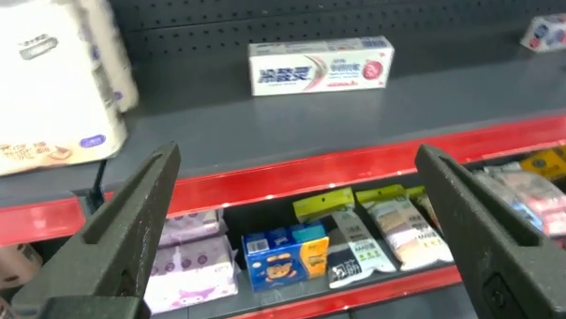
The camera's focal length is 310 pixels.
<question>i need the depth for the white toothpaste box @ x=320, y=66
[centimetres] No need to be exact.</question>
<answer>Looks like 42 centimetres.</answer>
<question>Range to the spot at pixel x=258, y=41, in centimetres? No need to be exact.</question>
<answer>Roughly 56 centimetres.</answer>
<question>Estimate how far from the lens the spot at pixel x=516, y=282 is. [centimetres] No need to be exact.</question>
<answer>7 centimetres or so.</answer>
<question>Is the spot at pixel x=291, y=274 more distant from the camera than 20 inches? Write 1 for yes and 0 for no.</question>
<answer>1</answer>
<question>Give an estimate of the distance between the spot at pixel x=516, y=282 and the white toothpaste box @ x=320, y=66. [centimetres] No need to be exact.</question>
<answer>I get 38 centimetres.</answer>
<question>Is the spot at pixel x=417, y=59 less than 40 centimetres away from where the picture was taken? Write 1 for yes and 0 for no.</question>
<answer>0</answer>
